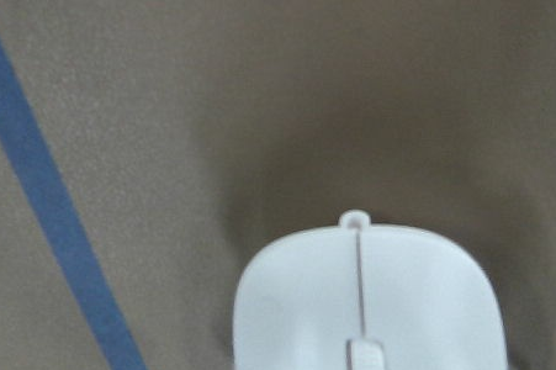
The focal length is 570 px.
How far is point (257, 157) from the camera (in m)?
0.125
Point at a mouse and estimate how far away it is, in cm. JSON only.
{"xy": [367, 318], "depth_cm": 11.9}
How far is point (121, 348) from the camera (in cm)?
15.7
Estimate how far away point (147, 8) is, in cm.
11.0
